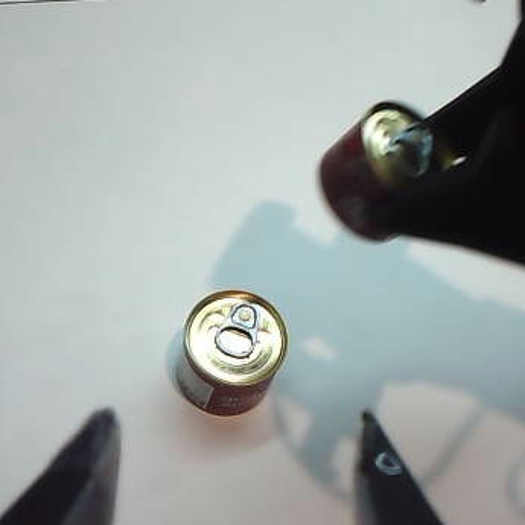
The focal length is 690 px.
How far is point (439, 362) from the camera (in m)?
0.420
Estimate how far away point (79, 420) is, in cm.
34.4
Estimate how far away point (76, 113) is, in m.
0.485
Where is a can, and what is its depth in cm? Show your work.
Pixel: (235, 334)
Edge pixels: (201, 408), (257, 295)
Size in the image = √((257 - 201)² + (408 - 295)²) = 126 px
Physical size ≈ 6.4 cm
Distance = focal length · physical size / size in the image = 690 · 6.4 / 126 = 35.0 cm
